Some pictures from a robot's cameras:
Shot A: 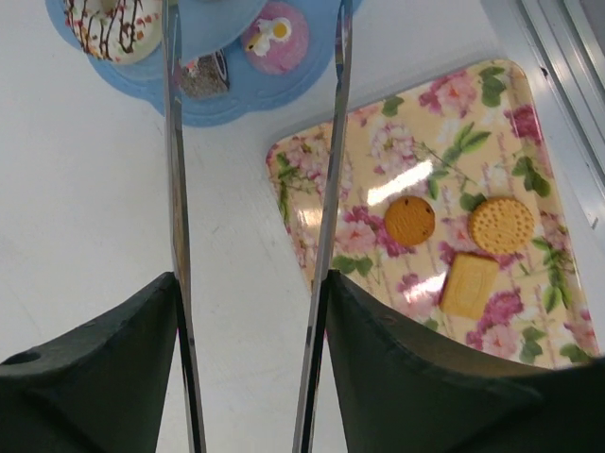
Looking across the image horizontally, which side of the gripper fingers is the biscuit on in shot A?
right

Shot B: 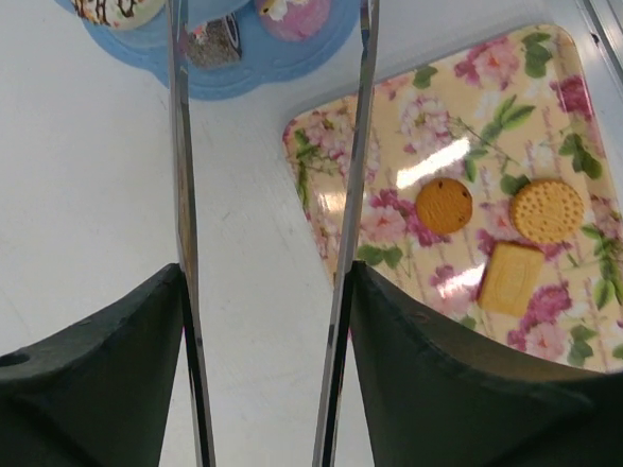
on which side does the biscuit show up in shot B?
right

